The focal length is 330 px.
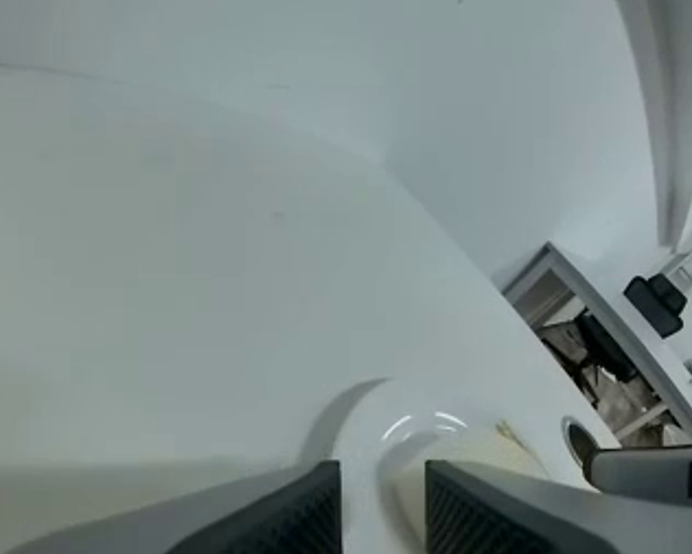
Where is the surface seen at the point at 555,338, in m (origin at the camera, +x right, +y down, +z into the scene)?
(1.735, 0.497, 2.387)

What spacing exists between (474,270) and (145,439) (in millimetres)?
390

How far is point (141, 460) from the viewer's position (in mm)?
97

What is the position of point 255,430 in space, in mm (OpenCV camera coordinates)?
(-39, 63, 127)

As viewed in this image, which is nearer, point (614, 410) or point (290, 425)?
point (290, 425)

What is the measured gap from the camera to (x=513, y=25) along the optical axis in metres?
0.430

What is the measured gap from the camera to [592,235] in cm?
135.8

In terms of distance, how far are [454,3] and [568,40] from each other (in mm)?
300

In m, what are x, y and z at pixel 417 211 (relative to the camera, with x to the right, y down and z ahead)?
(0.100, -0.095, 0.460)

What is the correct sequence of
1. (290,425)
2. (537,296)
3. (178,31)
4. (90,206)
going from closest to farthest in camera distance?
(290,425), (90,206), (178,31), (537,296)

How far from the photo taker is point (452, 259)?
1.269ft

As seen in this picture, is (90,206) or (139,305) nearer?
(139,305)

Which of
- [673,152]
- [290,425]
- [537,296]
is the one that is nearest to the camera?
[290,425]

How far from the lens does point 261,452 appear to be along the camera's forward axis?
121 mm

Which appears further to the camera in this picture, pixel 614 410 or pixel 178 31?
pixel 614 410

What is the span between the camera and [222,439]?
0.389 feet

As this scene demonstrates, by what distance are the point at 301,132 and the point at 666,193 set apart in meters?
2.287

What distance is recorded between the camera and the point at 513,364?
27.4 centimetres

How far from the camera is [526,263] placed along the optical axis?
4.002 ft

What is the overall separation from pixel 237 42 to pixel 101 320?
34.8cm

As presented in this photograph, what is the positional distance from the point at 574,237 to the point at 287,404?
1.555m

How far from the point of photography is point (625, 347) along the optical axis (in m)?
0.911

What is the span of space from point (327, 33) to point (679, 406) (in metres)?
1.394
